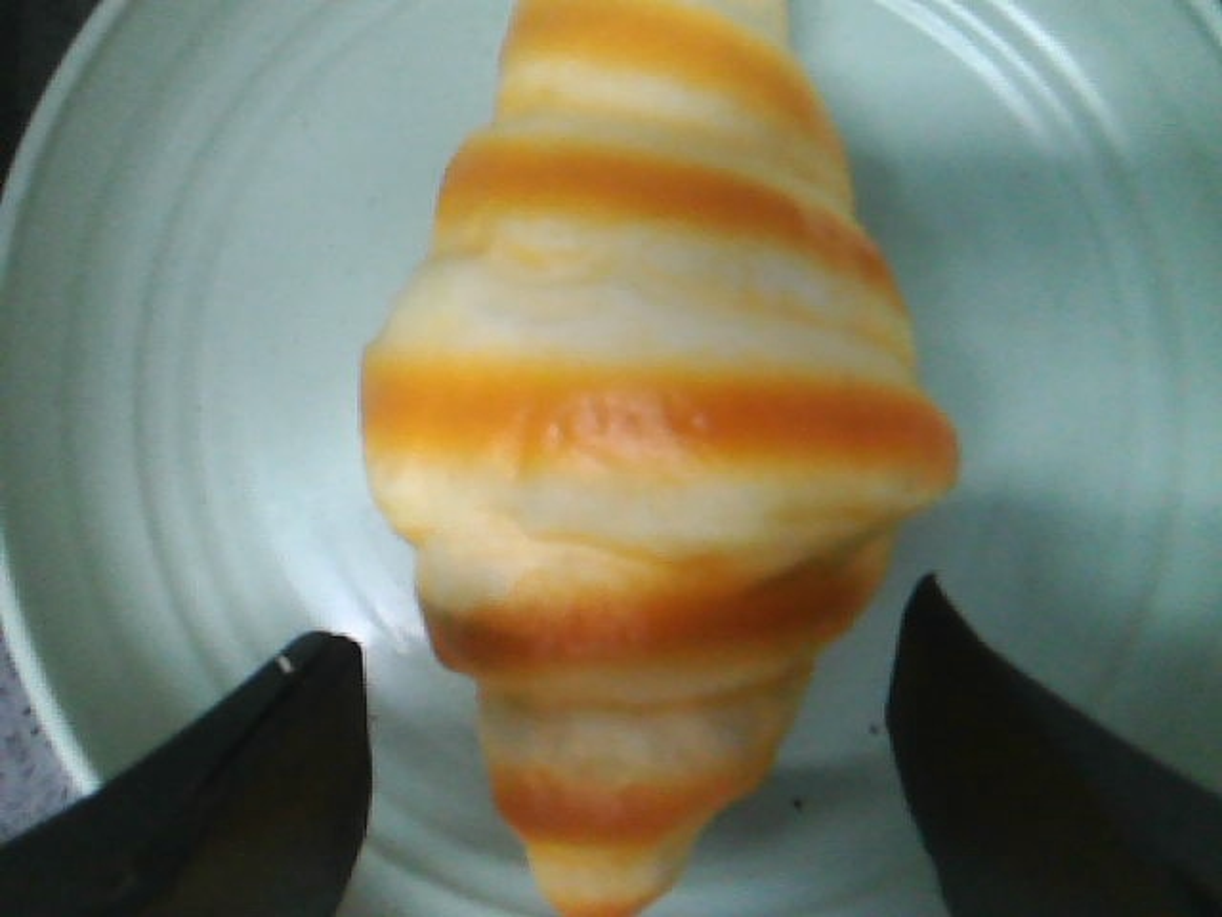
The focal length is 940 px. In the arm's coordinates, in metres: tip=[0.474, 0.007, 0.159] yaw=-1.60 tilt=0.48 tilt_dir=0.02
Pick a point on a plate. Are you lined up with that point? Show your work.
Plate: at (218, 205)
Going straight down, the gripper lands at: (629, 694)
Gap right in the image ≈ -0.066 m
Gap up in the image ≈ 0.076 m
Image right, in the arm's axes = (cos(yaw), sin(yaw)) = (cos(-1.60), sin(-1.60)) = (-0.029, -1.000)
Image up, in the arm's axes = (-sin(yaw), cos(yaw)) = (1.000, -0.029)
Move = gap right × image right + gap up × image up = -0.066 × (-0.029, -1.000) + 0.076 × (1.000, -0.029) = (0.078, 0.064) m
New position = tip + move = (0.474, 0.007) + (0.078, 0.064) = (0.552, 0.071) m
Distance to move = √(0.078² + 0.064²) = 0.101 m
Lined up (within 0.02 m)? 0.101 ≥ 0.02, so no
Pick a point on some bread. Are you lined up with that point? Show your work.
Bread: at (655, 438)
Going straight down, the gripper lands at: (629, 694)
Gap right in the image ≈ 0.004 m
Gap up in the image ≈ 0.030 m
Image right, in the arm's axes = (cos(yaw), sin(yaw)) = (cos(-1.60), sin(-1.60)) = (-0.029, -1.000)
Image up, in the arm's axes = (-sin(yaw), cos(yaw)) = (1.000, -0.029)
Move = gap right × image right + gap up × image up = 0.004 × (-0.029, -1.000) + 0.030 × (1.000, -0.029) = (0.030, -0.005) m
New position = tip + move = (0.474, 0.007) + (0.030, -0.005) = (0.504, 0.002) m
Distance to move = √(0.030² + (-0.005)²) = 0.030 m
Lined up (within 0.02 m)? 0.030 ≥ 0.02, so no
